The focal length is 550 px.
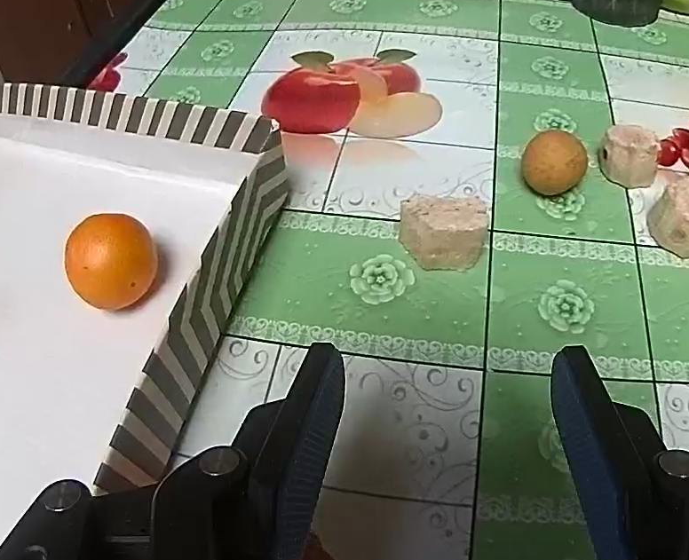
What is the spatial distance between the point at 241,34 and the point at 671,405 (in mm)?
306

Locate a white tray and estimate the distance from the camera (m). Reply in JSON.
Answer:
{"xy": [9, 379], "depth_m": 0.177}

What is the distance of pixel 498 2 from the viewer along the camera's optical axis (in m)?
0.309

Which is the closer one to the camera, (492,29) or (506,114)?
(506,114)

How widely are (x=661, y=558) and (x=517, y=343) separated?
11.7 cm

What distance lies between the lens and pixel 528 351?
0.572 feet

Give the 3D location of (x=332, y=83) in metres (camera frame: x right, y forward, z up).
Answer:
(-0.008, 0.271, 0.101)

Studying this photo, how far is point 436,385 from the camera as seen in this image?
172mm

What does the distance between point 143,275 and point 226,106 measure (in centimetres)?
12.5

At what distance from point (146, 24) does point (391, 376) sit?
29.8 centimetres

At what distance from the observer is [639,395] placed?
6.24 inches

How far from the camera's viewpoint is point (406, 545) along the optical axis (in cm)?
14.3

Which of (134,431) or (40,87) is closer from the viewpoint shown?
(134,431)

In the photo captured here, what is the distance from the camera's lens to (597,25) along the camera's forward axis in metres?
0.287

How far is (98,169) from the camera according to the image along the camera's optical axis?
237 mm

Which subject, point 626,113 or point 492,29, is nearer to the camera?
point 626,113

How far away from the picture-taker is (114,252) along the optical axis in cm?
17.4

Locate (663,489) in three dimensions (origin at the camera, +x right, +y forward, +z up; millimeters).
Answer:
(46, 68, -33)
